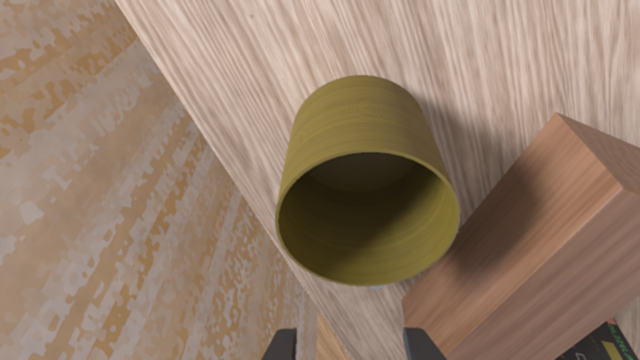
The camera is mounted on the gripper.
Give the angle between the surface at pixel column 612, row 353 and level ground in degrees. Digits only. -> 90
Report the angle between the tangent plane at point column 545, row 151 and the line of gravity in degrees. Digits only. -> 0
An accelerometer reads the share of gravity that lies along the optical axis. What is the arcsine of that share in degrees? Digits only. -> 54
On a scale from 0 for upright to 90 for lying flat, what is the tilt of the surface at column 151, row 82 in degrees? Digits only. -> 0
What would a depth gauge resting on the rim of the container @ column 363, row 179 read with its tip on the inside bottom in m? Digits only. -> 0.083
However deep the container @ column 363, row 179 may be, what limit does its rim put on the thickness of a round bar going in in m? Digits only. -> 0.089
